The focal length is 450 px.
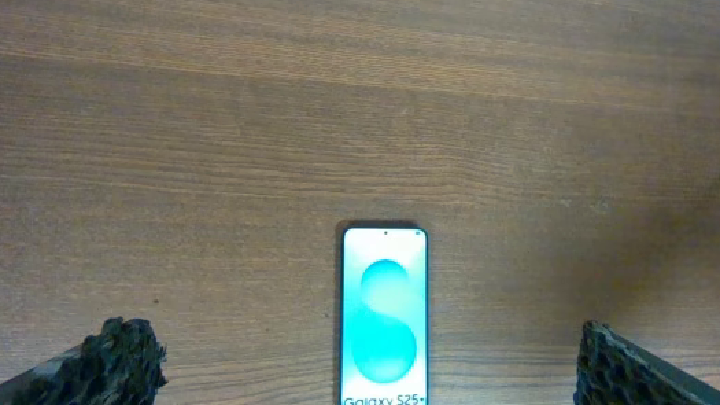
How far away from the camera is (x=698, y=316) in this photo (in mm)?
443

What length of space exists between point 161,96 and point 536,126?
1.138ft

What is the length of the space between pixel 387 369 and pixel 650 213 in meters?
0.313

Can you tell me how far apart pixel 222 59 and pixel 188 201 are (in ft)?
0.412

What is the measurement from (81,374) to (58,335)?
33.4cm

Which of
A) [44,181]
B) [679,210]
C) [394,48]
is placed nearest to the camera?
[44,181]

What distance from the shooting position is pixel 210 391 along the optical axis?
35.9 cm

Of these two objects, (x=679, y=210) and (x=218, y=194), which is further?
(x=679, y=210)

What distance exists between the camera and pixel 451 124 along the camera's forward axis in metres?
0.418

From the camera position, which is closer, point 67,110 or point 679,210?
point 67,110

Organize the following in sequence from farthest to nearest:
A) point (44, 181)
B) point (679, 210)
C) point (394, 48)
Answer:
1. point (679, 210)
2. point (394, 48)
3. point (44, 181)

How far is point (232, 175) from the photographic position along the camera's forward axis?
0.379m

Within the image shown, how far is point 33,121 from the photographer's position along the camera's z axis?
1.172ft

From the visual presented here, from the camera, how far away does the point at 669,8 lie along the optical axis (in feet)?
1.569

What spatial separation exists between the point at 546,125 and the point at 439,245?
165 millimetres

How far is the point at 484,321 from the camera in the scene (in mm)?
404

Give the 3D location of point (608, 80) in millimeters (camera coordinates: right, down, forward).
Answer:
(262, -129, 454)

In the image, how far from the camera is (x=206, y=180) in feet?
1.231

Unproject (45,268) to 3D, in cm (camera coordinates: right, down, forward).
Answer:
(-24.0, 5.0, 34.9)

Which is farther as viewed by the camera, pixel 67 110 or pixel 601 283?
pixel 601 283

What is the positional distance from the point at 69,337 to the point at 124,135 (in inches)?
6.34

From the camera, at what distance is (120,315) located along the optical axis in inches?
13.93

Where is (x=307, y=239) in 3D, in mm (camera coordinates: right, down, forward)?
(-44, 31, 384)
